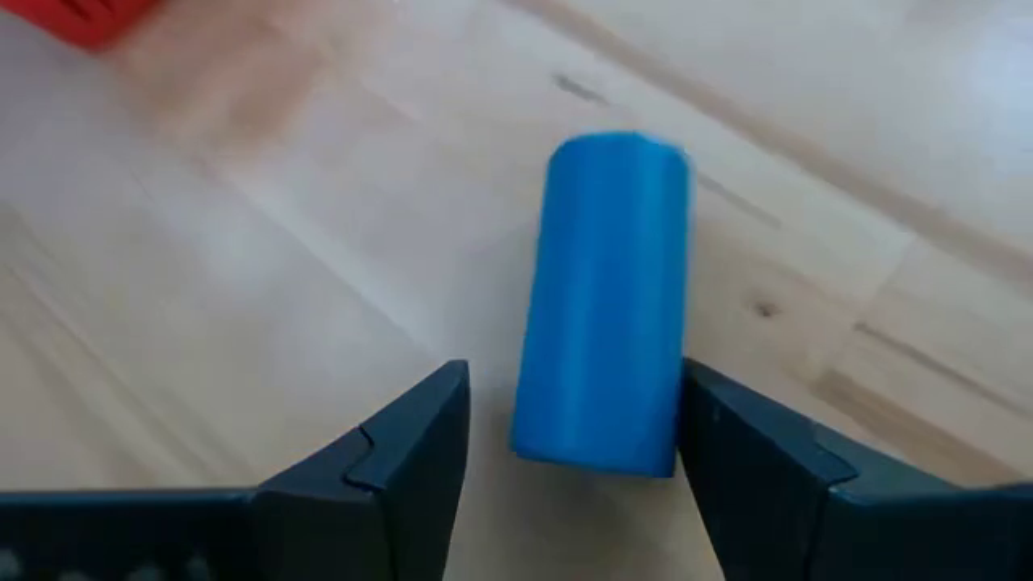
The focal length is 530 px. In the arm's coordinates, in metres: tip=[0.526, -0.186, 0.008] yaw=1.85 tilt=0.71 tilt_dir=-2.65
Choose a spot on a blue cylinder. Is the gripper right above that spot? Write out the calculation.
Blue cylinder: at (606, 299)
Spot straight below the gripper: (577, 380)
Gap right in the picture ≈ 0.007 m
Gap up in the picture ≈ 0.013 m
Picture right, in the arm's axes = (cos(yaw), sin(yaw)) = (cos(1.85), sin(1.85)) = (-0.276, 0.961)
Picture up, in the arm's axes = (-sin(yaw), cos(yaw)) = (-0.961, -0.276)
Move = gap right · picture right + gap up · picture up = 0.007 · (-0.276, 0.961) + 0.013 · (-0.961, -0.276) = (-0.014, 0.003) m
New position = tip + move = (0.526, -0.186) + (-0.014, 0.003) = (0.512, -0.183) m
Length of the move = √((-0.014)² + 0.003²) = 0.014 m
Lined up (within 0.02 m)? 0.014 < 0.02, so yes
